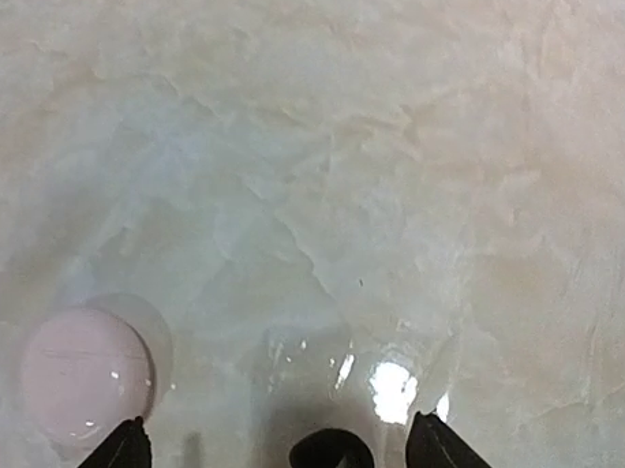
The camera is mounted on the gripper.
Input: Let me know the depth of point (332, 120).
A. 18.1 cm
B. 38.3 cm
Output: A.
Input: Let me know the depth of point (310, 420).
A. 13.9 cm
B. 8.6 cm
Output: A.
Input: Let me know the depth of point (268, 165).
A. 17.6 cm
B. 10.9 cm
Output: A.
